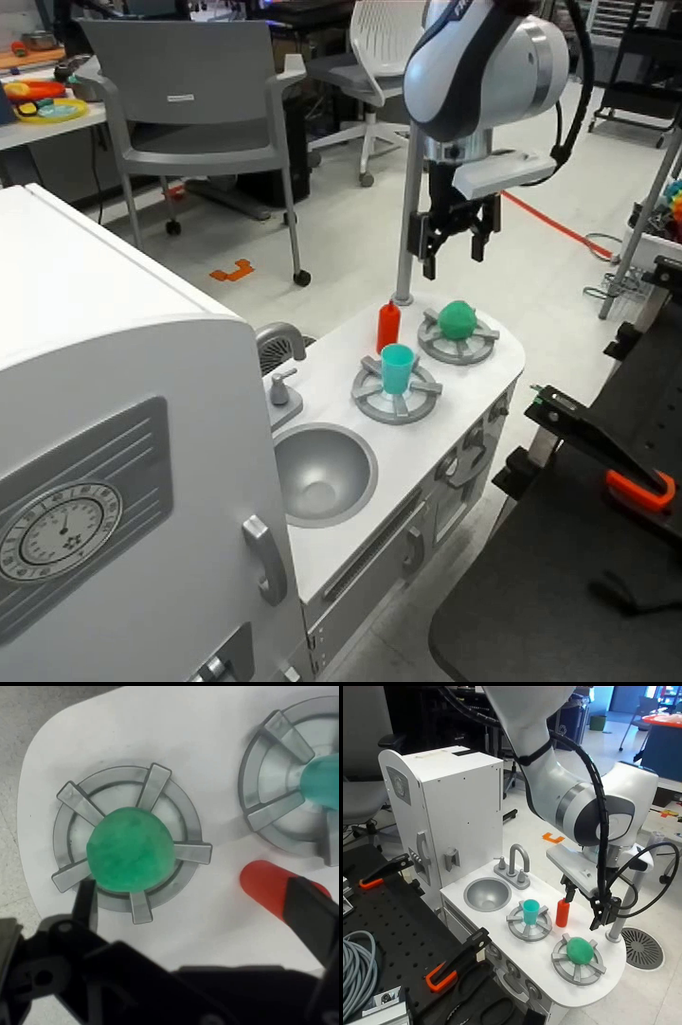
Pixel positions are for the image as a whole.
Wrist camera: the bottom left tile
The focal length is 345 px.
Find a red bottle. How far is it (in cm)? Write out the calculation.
Position in the image: (263, 887)
Edges: (259, 903), (276, 866)
Size in the image = √((276 - 259)² + (903 - 866)²) = 41 px
Actual size ≈ 3.3 cm
Distance from the camera = focal length × actual size / size in the image = 345 × 3.3 / 41 = 27.8 cm
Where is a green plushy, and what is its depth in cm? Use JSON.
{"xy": [131, 849], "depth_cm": 26.9}
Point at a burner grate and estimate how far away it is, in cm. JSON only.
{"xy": [193, 851], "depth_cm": 28.6}
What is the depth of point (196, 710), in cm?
28.9
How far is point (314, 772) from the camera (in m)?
0.250
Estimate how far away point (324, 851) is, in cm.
28.0
